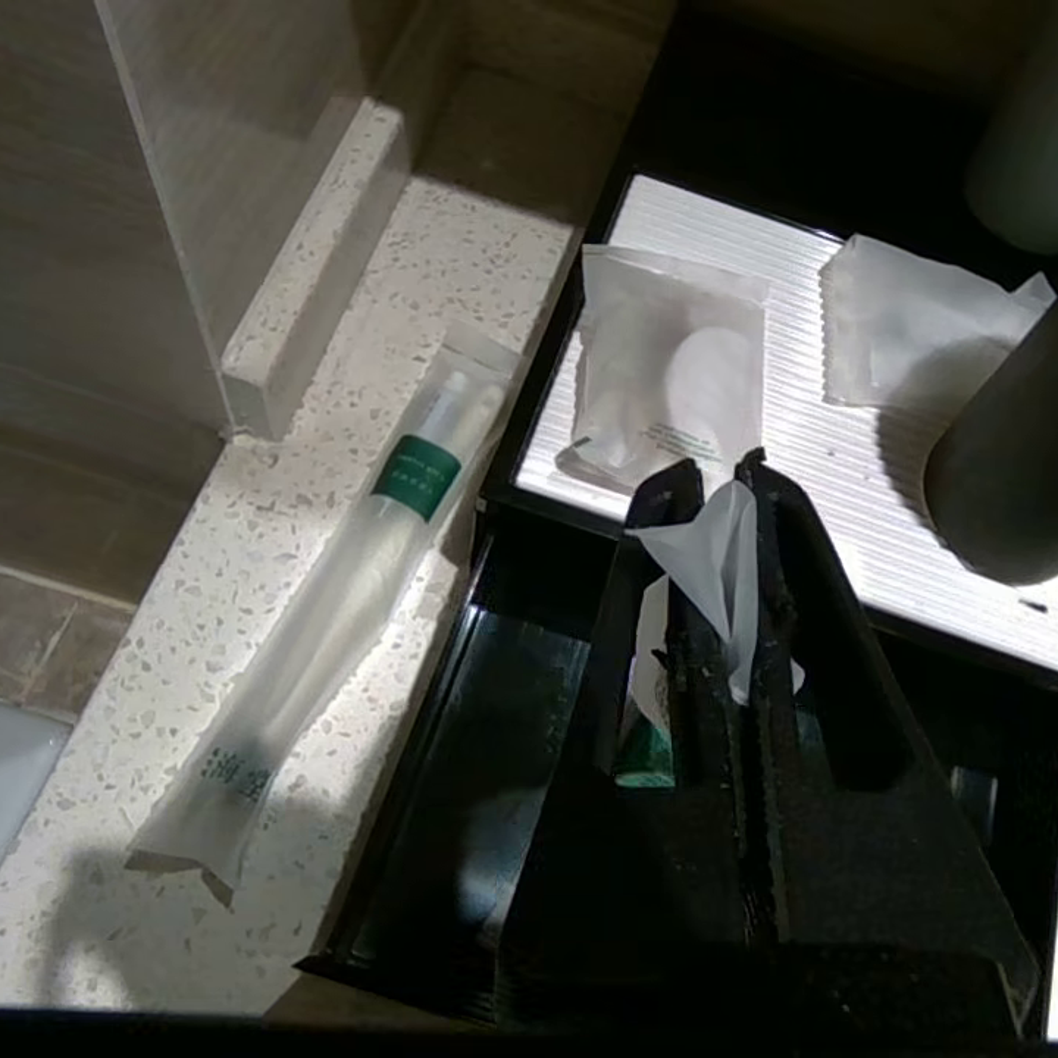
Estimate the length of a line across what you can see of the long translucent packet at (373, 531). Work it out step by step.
Physical span: about 21.7 cm
Endpoints: (182, 869), (484, 337)
Span in the image = sqrt((484 - 182)^2 + (869 - 337)^2) = 612 px
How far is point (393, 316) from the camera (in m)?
0.392
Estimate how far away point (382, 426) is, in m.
0.369
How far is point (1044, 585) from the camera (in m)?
0.321
